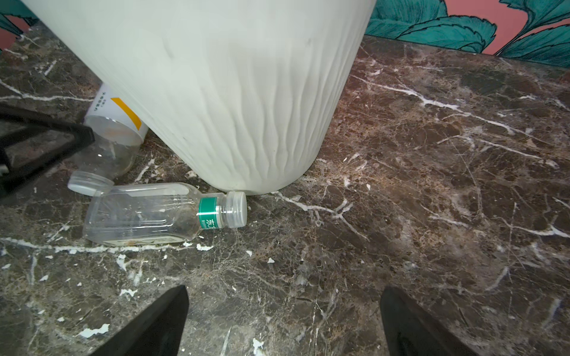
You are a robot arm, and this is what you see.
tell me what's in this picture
a big white ribbed container and some clear plastic bottles on a dark brown marbled surface, with dark gripper parts at the edges and a teal and pink leafy pattern behind.

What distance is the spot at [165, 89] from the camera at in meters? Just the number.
0.108

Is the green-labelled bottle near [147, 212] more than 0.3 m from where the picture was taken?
No.

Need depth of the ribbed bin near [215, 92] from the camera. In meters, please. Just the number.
0.110

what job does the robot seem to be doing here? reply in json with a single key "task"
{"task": "picking up empty bottles, probably to put them in the bin"}

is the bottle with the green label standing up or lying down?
it's lying down on its side.

